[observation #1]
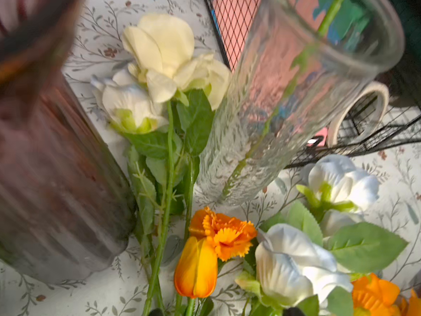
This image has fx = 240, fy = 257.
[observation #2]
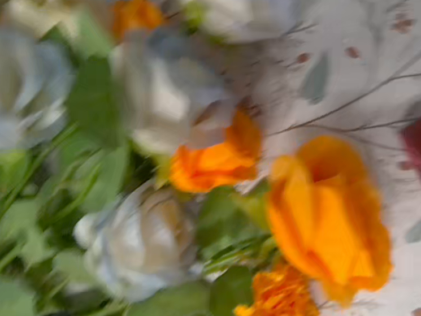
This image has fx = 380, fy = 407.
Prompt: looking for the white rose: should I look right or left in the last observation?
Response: left

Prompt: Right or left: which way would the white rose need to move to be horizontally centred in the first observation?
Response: left

